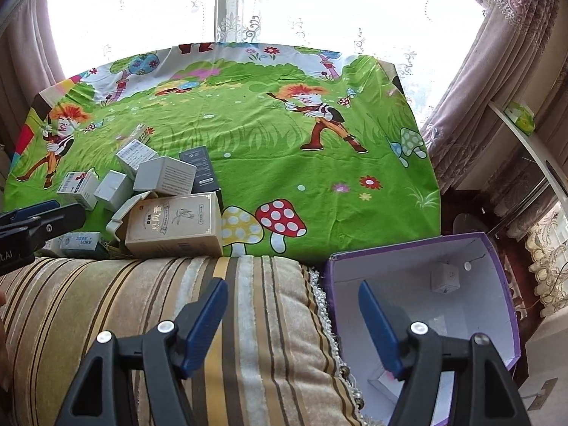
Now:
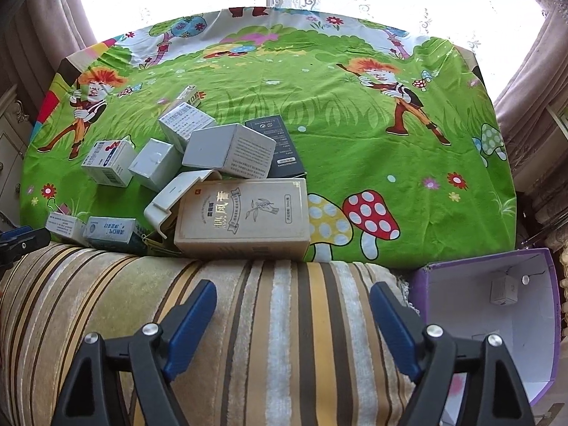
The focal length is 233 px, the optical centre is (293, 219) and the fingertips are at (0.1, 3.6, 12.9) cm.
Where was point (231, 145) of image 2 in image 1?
[161, 172]
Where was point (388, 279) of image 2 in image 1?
[290, 266]
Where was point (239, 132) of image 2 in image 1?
[167, 162]
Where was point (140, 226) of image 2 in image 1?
[103, 238]
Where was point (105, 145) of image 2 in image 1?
[75, 176]
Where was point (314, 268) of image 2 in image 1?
[224, 259]
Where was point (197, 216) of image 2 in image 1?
[140, 224]
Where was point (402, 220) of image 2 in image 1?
[309, 220]
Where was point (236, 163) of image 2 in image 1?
[166, 185]
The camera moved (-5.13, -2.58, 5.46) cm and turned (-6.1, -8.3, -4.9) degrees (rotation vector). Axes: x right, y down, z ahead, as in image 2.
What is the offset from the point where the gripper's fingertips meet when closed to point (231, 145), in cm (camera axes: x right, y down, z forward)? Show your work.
Match in image 1: (161, 172)
Lens distortion: too large to triangulate
Depth by eye ≈ 15.3 cm
Right of the camera ≈ -4.4 cm
Down from the camera ≈ -5.1 cm
Offset = (right, down, depth) - fingertips = (-4.4, -5.1, 15.3) - (0.1, 3.6, 12.9) = (-4.5, -8.7, 2.4) cm
Would closing now pinch that exact spot? no
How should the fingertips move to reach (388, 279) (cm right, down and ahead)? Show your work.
Match in image 1: (290, 266)
Lens distortion: too large to triangulate
Depth by eye ≈ 17.7 cm
Right of the camera ≈ 7.8 cm
Down from the camera ≈ 5.0 cm
Offset = (right, down, depth) - fingertips = (7.8, 5.0, 17.7) - (0.1, 3.6, 12.9) = (7.7, 1.4, 4.8) cm
Would closing now pinch that exact spot? no
